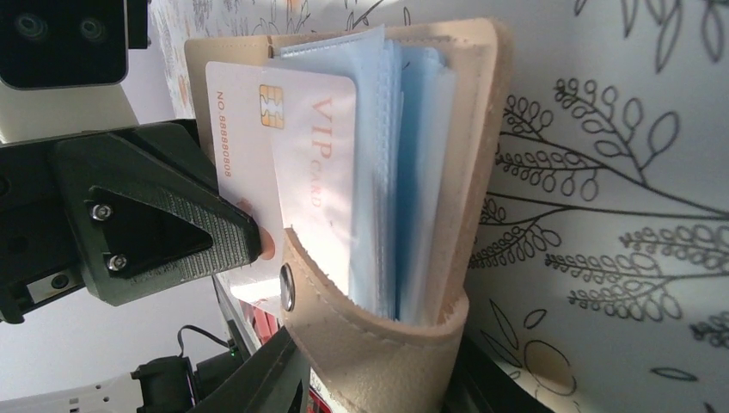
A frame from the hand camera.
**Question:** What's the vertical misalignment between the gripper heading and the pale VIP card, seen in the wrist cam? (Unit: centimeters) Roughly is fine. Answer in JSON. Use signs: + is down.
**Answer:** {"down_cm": -5}

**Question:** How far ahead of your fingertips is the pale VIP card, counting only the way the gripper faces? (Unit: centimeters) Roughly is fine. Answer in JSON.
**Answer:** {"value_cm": 3}

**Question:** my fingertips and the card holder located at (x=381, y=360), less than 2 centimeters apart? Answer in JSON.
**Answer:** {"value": false}

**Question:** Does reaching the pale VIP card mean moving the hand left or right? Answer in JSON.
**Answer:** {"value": "left"}

